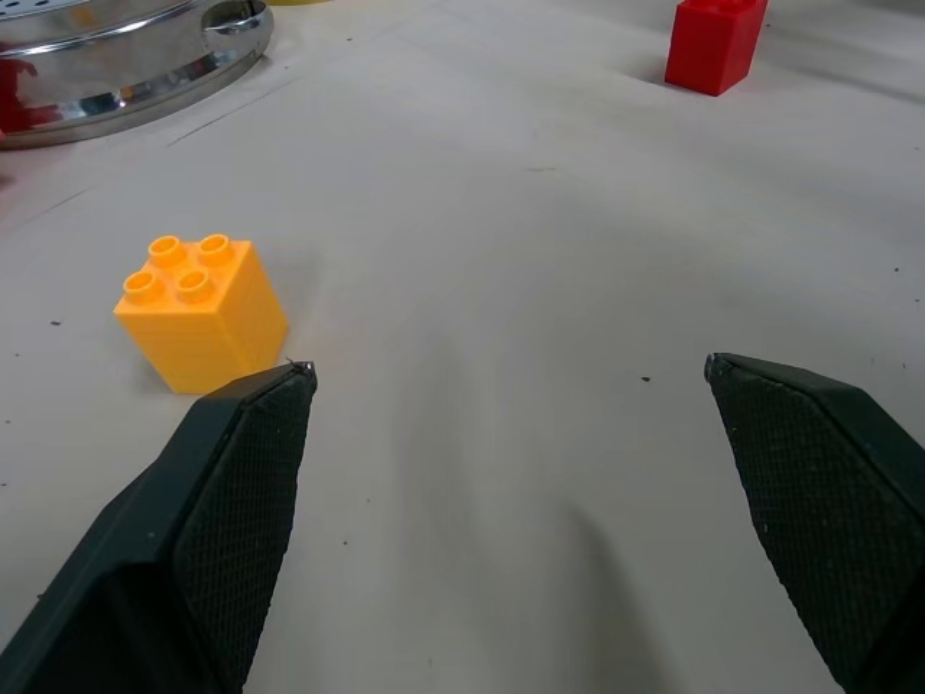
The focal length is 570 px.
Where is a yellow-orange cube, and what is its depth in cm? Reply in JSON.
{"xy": [203, 310], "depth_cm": 15.3}
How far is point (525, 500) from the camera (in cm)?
14.5
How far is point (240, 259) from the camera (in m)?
0.17
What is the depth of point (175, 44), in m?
0.31
